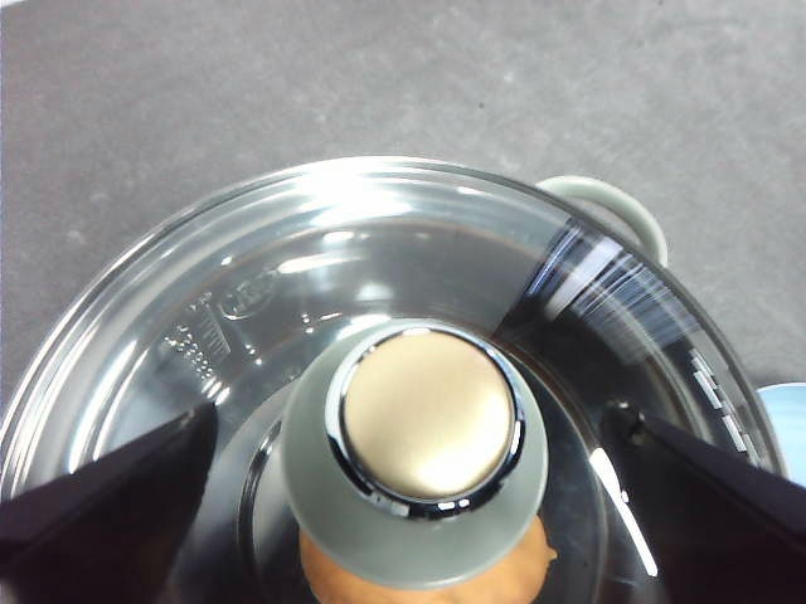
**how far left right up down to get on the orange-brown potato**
Right by 36 millimeters, down by 95 millimeters

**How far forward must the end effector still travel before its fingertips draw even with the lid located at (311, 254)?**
~109 millimeters

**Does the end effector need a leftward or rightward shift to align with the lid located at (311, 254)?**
Left

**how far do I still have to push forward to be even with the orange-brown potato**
~44 millimeters

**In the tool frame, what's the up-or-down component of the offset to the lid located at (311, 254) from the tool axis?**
Up by 9 millimeters

